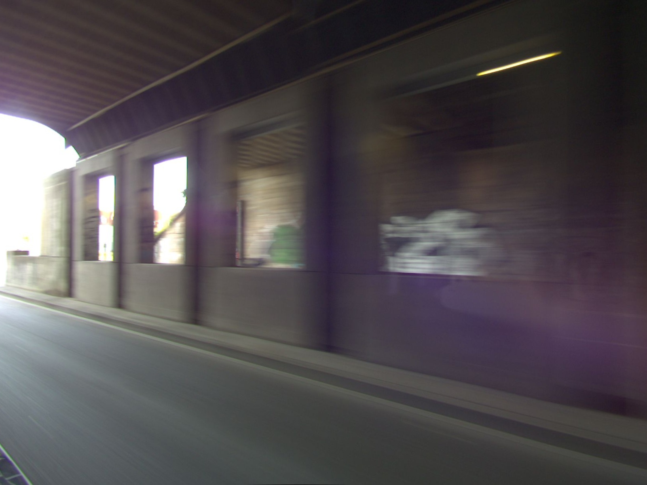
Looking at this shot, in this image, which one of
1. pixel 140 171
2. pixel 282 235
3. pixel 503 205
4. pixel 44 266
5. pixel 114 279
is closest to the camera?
pixel 140 171

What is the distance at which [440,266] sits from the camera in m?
4.97

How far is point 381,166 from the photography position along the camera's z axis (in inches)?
196

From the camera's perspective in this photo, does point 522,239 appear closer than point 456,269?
No

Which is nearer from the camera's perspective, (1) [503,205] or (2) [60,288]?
(1) [503,205]

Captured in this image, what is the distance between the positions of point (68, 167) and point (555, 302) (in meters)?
12.5

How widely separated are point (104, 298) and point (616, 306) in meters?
10.1

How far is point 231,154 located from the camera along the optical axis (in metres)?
7.00

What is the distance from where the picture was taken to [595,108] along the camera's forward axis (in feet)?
12.4

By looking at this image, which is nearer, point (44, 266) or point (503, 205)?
point (503, 205)

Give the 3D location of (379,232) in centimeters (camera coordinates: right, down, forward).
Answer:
(68, -12, 500)

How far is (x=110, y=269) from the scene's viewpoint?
378 inches

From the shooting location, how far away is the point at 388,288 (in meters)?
4.93

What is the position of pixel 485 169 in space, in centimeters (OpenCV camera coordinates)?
(404, -177, 1037)

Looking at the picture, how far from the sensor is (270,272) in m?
6.17

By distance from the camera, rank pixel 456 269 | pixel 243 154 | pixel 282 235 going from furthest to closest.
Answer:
pixel 282 235
pixel 243 154
pixel 456 269

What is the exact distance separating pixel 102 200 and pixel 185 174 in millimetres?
5041

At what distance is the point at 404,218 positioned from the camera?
5364 mm

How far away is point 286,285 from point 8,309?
8375mm

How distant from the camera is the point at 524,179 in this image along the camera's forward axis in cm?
985

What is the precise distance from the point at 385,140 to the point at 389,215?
897mm

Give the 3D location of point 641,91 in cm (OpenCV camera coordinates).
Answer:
(268, -124, 356)

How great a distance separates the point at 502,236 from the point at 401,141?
5.92 meters
